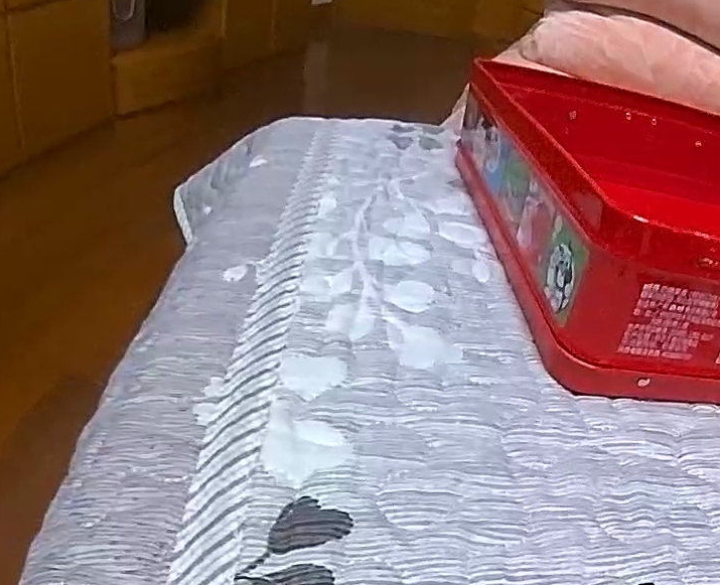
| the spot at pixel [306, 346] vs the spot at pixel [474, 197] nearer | The spot at pixel [306, 346]. |
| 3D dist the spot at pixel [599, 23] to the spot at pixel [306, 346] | 91cm. |
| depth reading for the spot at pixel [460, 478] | 17cm. |
